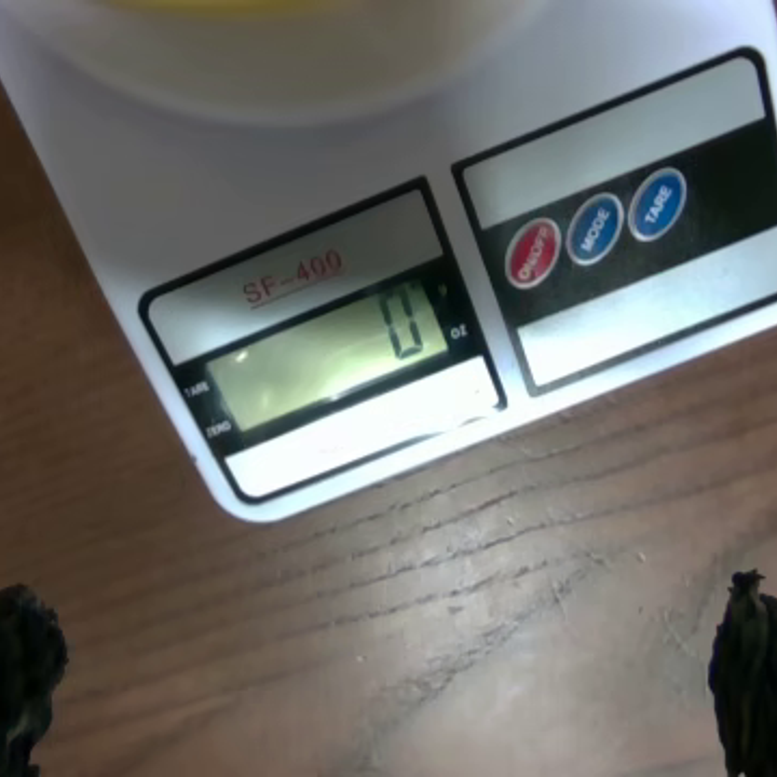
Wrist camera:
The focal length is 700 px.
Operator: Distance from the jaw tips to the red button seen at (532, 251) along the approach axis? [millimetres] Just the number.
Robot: 80
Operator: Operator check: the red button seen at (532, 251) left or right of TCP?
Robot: right
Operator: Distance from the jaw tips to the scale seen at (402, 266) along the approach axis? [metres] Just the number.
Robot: 0.078
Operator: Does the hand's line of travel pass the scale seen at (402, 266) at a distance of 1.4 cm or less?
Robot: no
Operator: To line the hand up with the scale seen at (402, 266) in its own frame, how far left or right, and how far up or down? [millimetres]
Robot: 3 to the right / 29 up
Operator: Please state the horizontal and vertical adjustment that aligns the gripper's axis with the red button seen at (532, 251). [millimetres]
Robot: 32 to the right / 32 up
